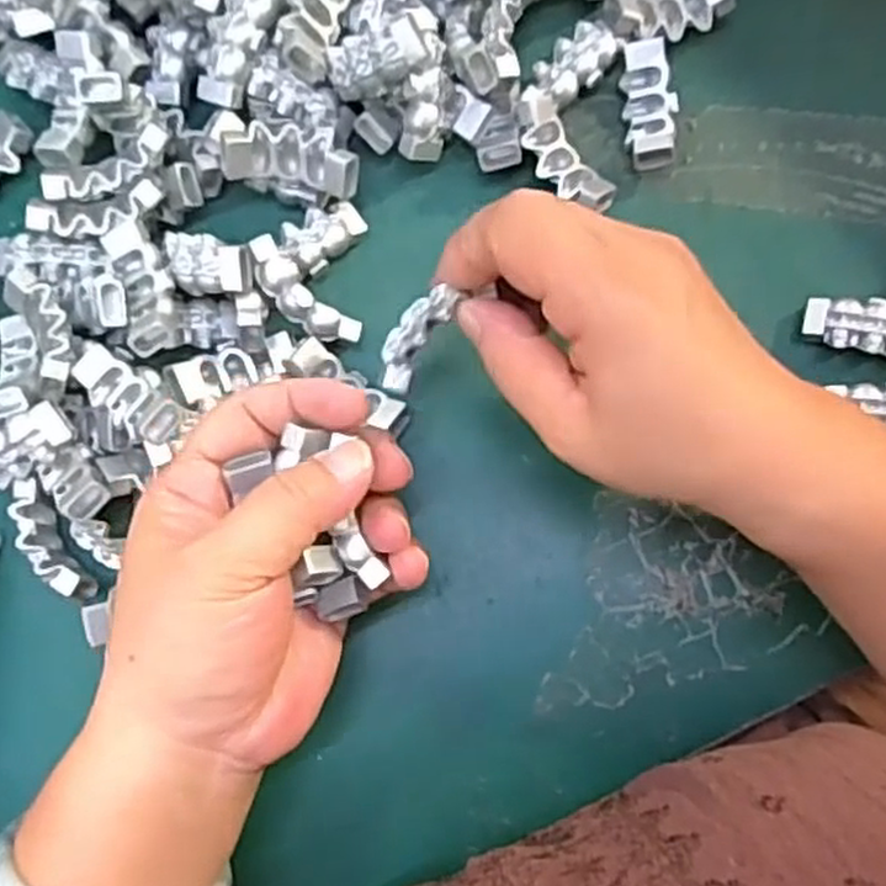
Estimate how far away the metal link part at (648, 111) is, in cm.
33.7
